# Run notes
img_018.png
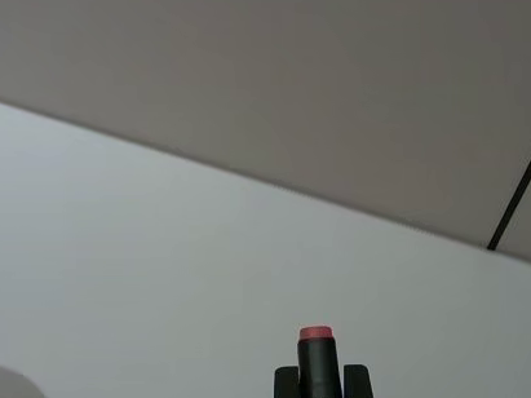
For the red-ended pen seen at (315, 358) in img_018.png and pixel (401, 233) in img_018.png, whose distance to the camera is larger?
pixel (401, 233) in img_018.png
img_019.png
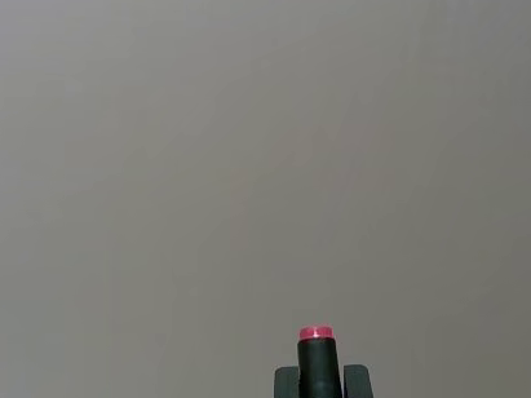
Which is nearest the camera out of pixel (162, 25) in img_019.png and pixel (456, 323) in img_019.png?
pixel (456, 323) in img_019.png
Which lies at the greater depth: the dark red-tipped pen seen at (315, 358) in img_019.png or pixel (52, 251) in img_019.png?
pixel (52, 251) in img_019.png
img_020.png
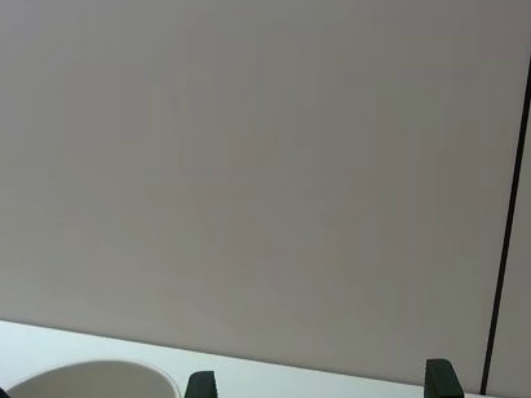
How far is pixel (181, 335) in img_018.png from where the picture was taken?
29.2 centimeters
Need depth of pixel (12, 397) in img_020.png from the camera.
24.1 centimeters
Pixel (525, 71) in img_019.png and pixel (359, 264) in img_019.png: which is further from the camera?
pixel (359, 264) in img_019.png
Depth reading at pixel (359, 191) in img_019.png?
28.1 centimeters
